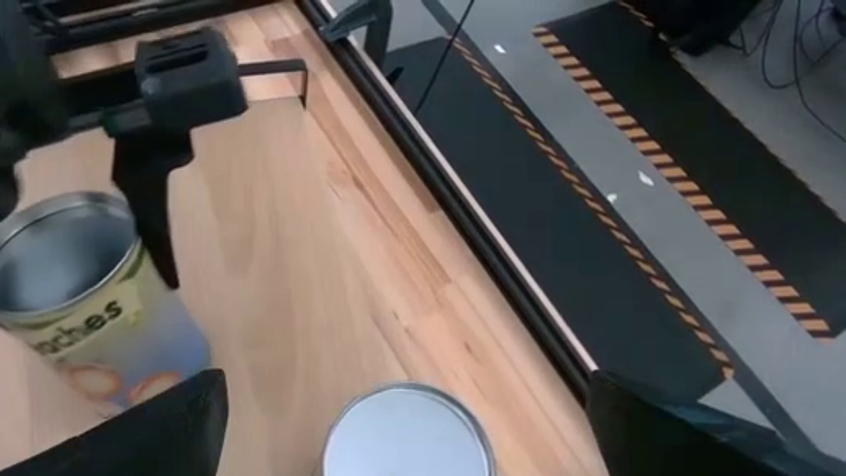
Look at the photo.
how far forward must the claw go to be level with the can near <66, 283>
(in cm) 11.1 centimetres ahead.
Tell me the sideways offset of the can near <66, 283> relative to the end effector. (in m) Something like 0.135 metres left.
